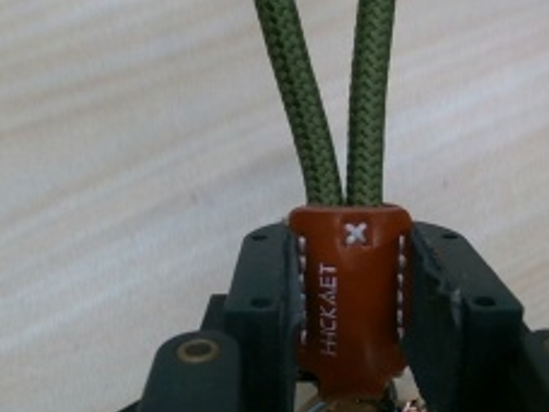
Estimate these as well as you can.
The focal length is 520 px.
Question: Quick one: depth of the surface at (261, 374)?
Answer: That's 7.6 centimetres.

Question: What's the z-distance of the surface at (157, 95) from the camera?
Answer: 16.6 centimetres from the camera.

Question: i need the depth for the surface at (408, 230)
Answer: About 9.5 centimetres from the camera.

Question: What distance separates the surface at (451, 8) from the camera?
Answer: The surface at (451, 8) sits about 17.5 centimetres away.

